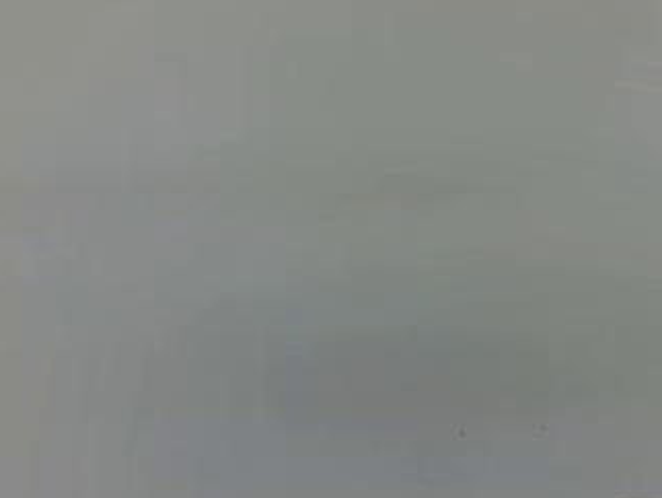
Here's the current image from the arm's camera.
From the camera, how far is the spot at pixel (644, 365), in millimeters? Roughly is fine.
Answer: 482 millimeters
How far into the scene is the spot at pixel (543, 412), counting from the camera, in millimeters? Roughly is fine.
Answer: 476 millimeters
distance camera the spot at pixel (354, 204)
Report lengths in millimeters. Roughly is fine.
Answer: 526 millimeters
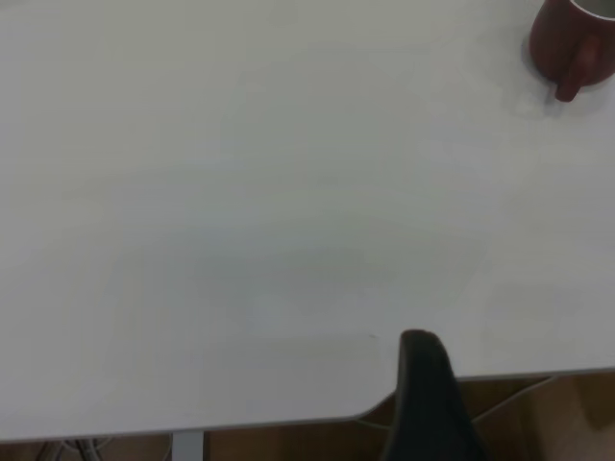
From the camera, how far is the red cup at (572, 43), in millimeters? Roughly is fine.
Answer: 521 millimeters
How far into the scene is the spot at pixel (428, 325), counting from the camera, in millimeters? Roughly is fine.
Answer: 469 millimeters
distance camera the spot at pixel (130, 241)
Report lengths in millimeters. Roughly is fine.
Answer: 501 millimeters
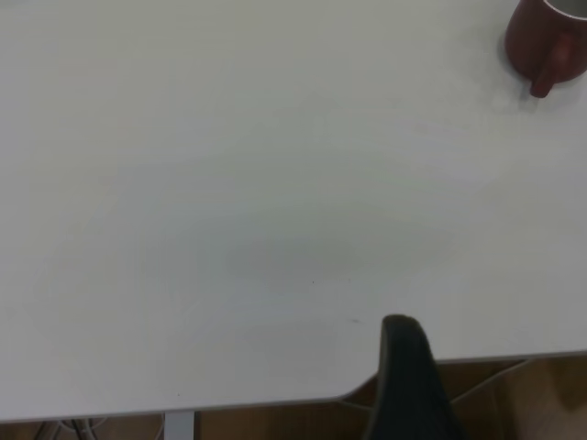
From the camera, how far is the spot at pixel (304, 370), in millimeters? Roughly is fine.
Answer: 448 millimeters
How far into the scene is the plain white tabletop at (258, 211), counting from the camera, in millimeters? Roughly is fine.
Answer: 510 millimeters
distance camera the dark red matte ceramic mug at (549, 41)
Report lengths in millimeters. Roughly is fine.
Answer: 518 millimeters
